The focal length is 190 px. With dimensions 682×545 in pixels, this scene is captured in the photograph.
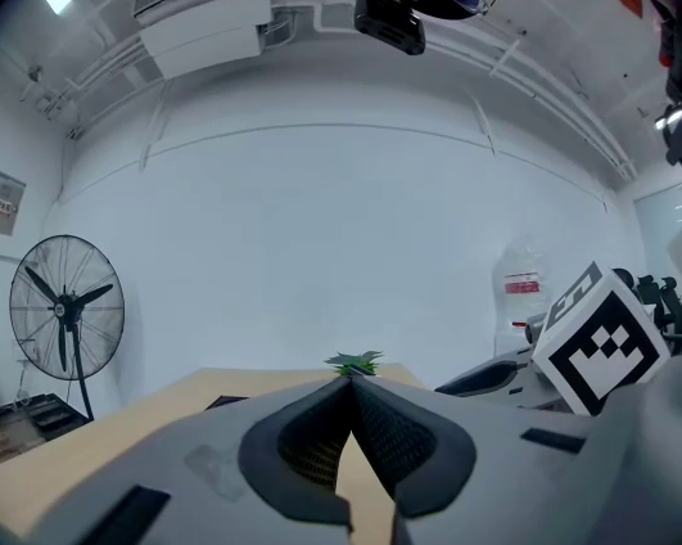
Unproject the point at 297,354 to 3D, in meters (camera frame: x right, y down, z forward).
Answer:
(-0.203, 0.377, 0.843)

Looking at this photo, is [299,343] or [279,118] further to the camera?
[279,118]

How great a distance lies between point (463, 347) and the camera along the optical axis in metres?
0.89

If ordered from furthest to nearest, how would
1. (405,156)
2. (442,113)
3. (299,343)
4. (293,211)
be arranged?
(442,113), (405,156), (293,211), (299,343)

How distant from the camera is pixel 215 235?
2.940 feet

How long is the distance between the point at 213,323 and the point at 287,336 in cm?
37.7

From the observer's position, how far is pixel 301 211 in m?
0.94

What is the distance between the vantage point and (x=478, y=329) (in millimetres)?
908

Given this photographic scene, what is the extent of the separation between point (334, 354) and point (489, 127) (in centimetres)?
203.7

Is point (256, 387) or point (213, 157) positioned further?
point (213, 157)

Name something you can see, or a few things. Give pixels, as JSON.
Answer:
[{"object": "floor fan", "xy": [64, 314]}, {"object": "small potted plant", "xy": [355, 363]}]

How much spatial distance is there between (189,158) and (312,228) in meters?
0.96

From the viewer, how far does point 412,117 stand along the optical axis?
1094 millimetres

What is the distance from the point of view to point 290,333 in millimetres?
855

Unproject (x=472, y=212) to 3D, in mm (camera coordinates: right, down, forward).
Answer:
(780, -366, 1008)

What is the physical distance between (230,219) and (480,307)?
1426 millimetres

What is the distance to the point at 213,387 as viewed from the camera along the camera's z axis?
585 mm

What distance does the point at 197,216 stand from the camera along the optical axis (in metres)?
0.90
